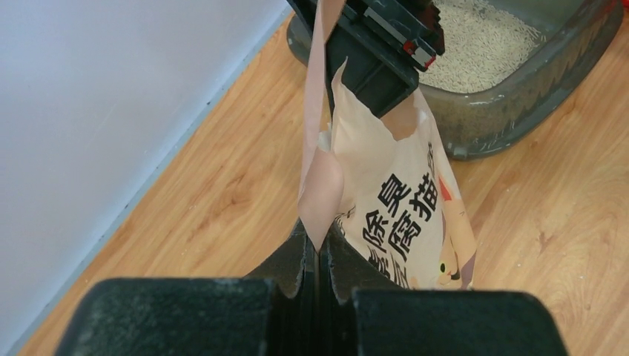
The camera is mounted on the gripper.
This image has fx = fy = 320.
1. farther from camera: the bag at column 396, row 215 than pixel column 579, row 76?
No.
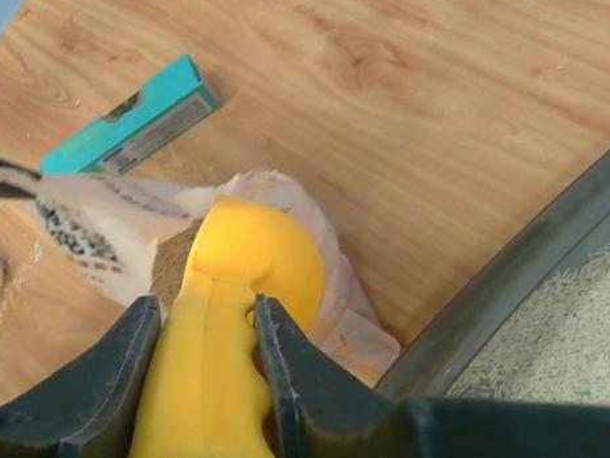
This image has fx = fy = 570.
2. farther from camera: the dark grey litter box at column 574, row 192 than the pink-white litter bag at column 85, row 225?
Yes.
